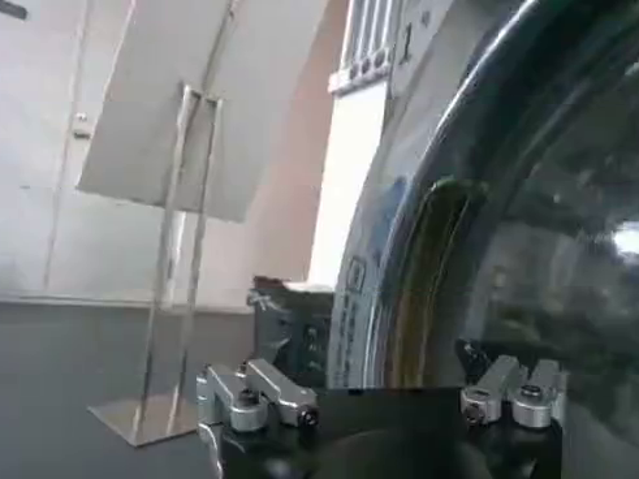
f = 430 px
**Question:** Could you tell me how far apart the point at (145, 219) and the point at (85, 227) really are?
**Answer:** 38.2cm

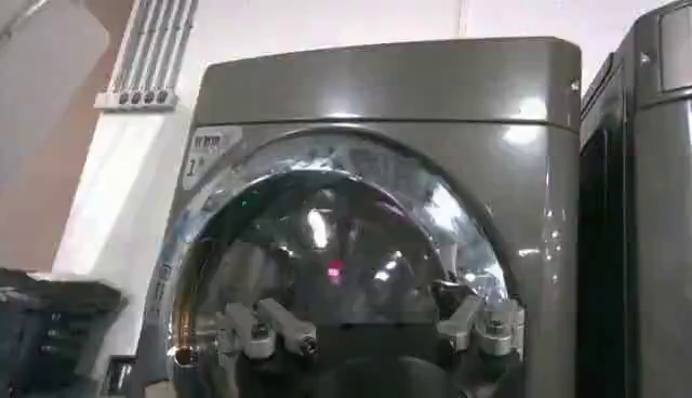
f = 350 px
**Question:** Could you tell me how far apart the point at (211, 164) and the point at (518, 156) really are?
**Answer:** 50.1cm

